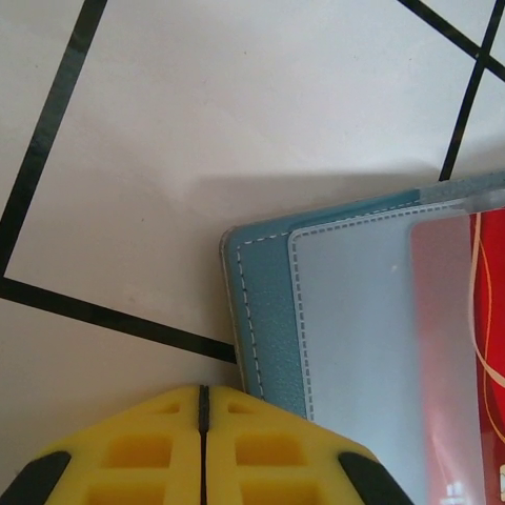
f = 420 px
> Left or right: where is the red VIP credit card relative to the jaws?
Pretty sure it's right.
> Find the gripper-frame vertical offset from the pointing axis to the red VIP credit card. Use cm.
Approximately 2.5cm up.
> Depth reading at the red VIP credit card (cm)?
It's about 10.3cm away.
